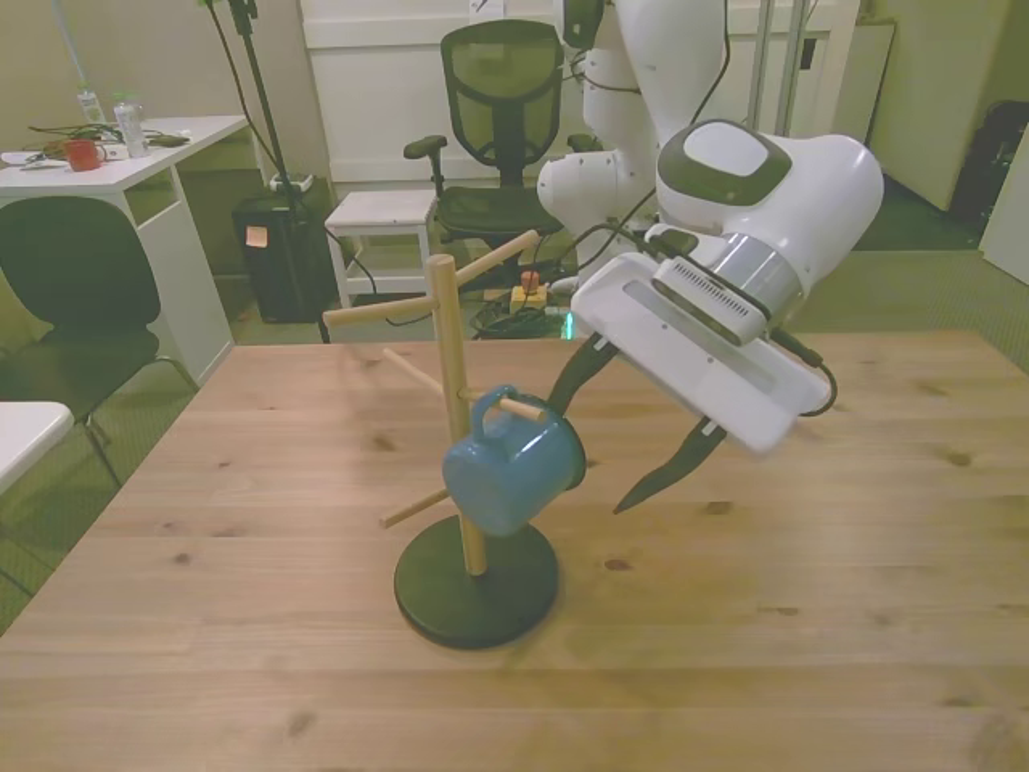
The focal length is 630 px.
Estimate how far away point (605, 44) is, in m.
0.809
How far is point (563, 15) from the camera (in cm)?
78.9
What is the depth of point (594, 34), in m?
0.787
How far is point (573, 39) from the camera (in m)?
0.805
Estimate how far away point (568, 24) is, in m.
0.789
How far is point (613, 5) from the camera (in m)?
0.752
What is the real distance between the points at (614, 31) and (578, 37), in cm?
4.7
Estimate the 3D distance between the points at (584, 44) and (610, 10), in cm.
5.6
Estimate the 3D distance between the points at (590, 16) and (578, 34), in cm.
3.2
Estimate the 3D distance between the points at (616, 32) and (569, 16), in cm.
6.1
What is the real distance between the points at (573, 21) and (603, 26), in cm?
3.8
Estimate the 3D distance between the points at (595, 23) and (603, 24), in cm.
1.5
